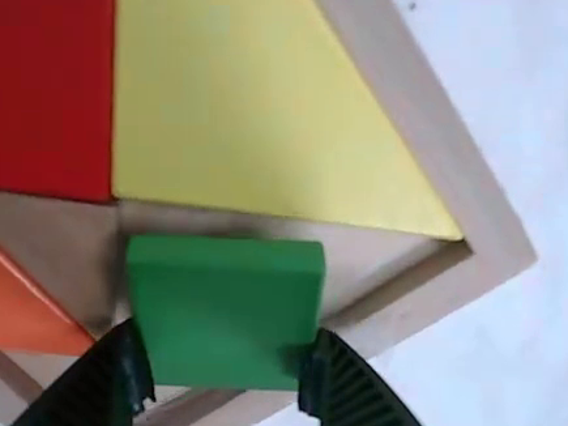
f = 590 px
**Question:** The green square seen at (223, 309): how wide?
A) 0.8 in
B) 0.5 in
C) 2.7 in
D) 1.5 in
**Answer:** D) 1.5 in

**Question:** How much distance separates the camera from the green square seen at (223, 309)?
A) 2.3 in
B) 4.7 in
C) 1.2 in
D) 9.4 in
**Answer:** B) 4.7 in

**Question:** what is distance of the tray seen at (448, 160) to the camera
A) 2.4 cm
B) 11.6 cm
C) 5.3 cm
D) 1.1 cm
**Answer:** B) 11.6 cm

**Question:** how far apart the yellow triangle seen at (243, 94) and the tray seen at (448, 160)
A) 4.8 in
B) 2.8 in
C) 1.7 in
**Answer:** C) 1.7 in

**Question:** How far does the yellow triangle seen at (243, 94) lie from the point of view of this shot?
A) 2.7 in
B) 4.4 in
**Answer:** B) 4.4 in

